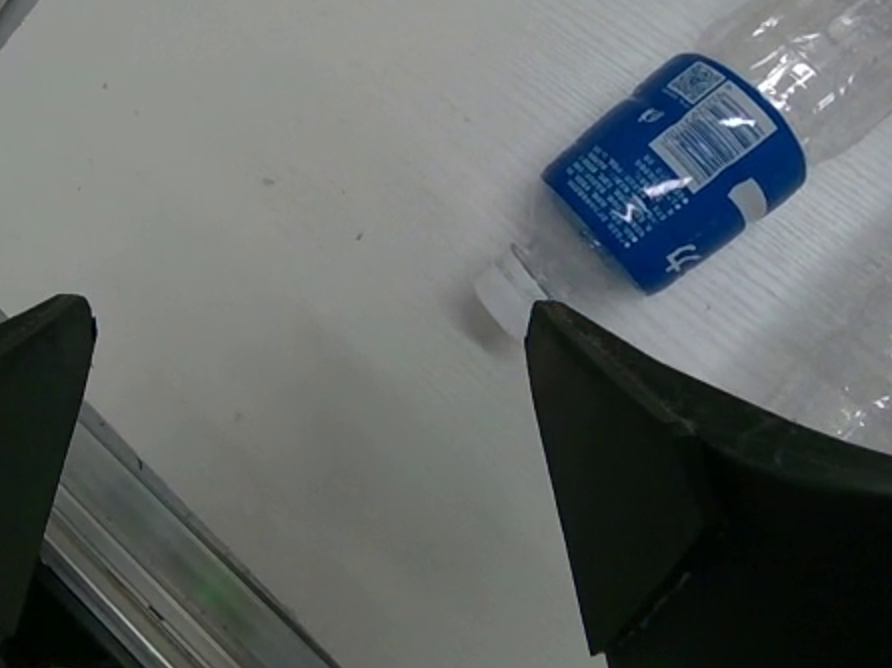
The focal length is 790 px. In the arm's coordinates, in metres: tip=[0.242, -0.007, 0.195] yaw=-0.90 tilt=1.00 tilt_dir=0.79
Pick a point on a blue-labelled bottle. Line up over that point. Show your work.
Blue-labelled bottle: at (785, 85)
Spot straight below the gripper: (407, 314)
Offset right in the image ≈ 0.145 m
Offset up in the image ≈ 0.086 m
Image right, in the arm's axes = (cos(yaw), sin(yaw)) = (cos(-0.90), sin(-0.90)) = (0.622, -0.783)
Image up, in the arm's axes = (-sin(yaw), cos(yaw)) = (0.783, 0.622)
Move = offset right × image right + offset up × image up = 0.145 × (0.622, -0.783) + 0.086 × (0.783, 0.622) = (0.158, -0.060) m
Target = tip + move = (0.242, -0.007) + (0.158, -0.060) = (0.400, -0.067) m
Distance to move = √(0.158² + (-0.060)²) = 0.169 m
Lined up before the move (within 0.02 m)? 0.169 ≥ 0.02, so no
